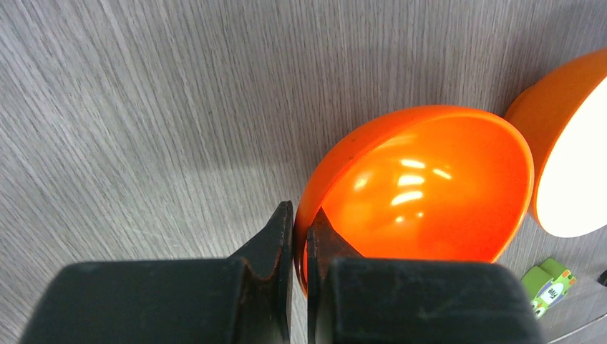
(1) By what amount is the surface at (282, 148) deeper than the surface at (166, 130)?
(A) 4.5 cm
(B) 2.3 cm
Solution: (B)
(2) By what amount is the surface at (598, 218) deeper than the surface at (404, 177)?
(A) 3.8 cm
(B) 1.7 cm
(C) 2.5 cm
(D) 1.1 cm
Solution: (A)
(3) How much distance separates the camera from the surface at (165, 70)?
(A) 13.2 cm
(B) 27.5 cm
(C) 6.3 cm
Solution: (A)
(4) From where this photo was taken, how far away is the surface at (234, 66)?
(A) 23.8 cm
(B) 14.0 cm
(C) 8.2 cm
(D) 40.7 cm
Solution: (B)
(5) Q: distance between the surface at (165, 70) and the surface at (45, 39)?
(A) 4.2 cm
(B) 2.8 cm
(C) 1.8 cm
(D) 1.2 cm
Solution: (A)
